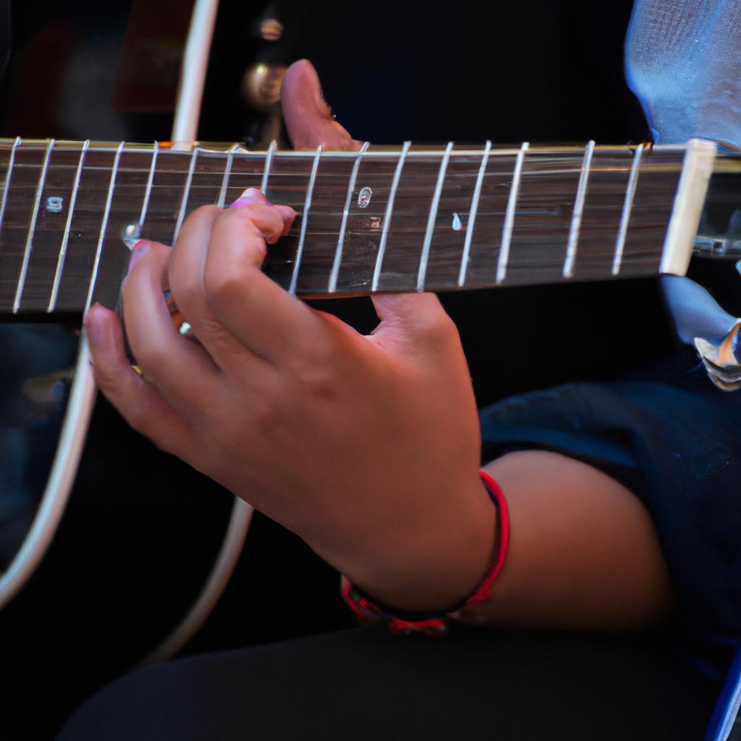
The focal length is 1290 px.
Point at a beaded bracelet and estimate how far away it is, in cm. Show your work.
Position in the image: (433, 619)
Edge pixels: (364, 624), (507, 530)
Size in the image = sqrt((507 - 364)^2 + (624 - 530)^2) = 171 px
Real size: about 5.2 cm
Depth = focal length * real size / size in the image = 1290 * 5.2 / 171 = 39.2 cm
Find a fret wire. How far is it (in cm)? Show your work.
Position in the image: (32, 227)
Edge pixels: (14, 313), (51, 139)
Size in the image = sqrt((51 - 14)^2 + (313 - 139)^2) = 178 px
Real size: about 5.7 cm
Depth = focal length * real size / size in the image = 1290 * 5.7 / 178 = 41.3 cm
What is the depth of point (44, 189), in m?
0.41
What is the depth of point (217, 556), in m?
0.48
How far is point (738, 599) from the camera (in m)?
0.38
